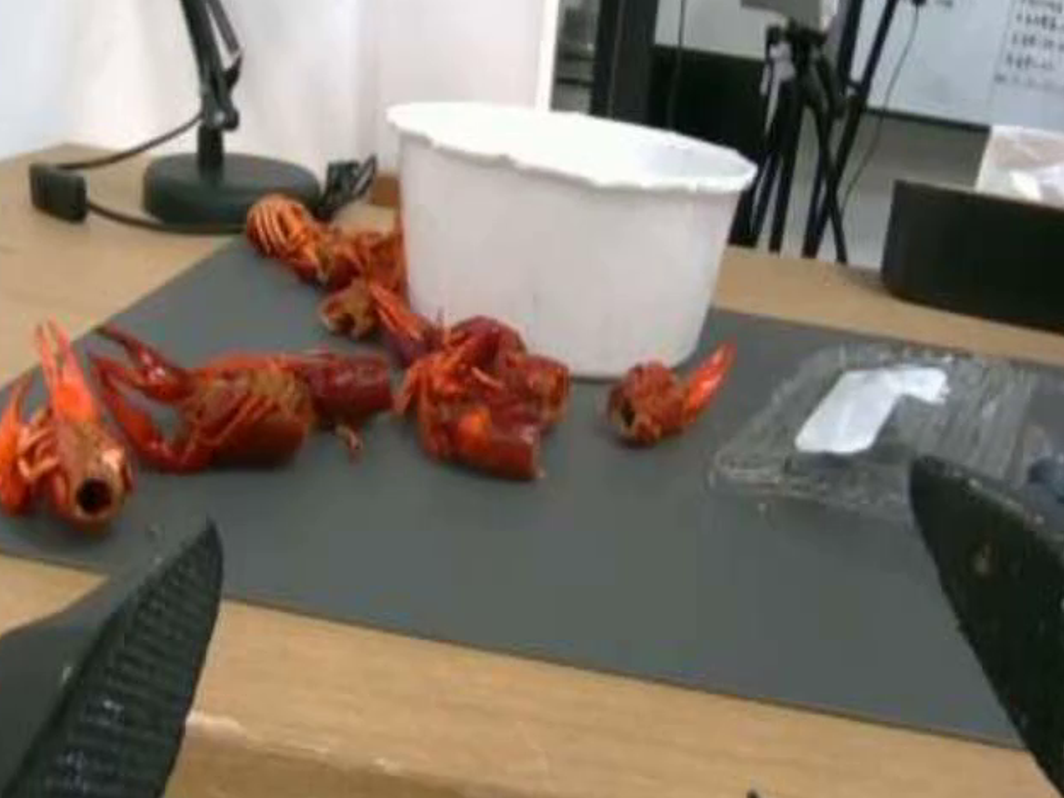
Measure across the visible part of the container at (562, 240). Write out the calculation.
Real span ≈ 18.1 cm
Endpoints: (401, 206), (718, 273)
Span in the image = sqrt((718 - 401)^2 + (273 - 206)^2) = 324 px
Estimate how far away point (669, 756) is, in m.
0.238
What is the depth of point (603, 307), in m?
0.443
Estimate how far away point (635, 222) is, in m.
0.425
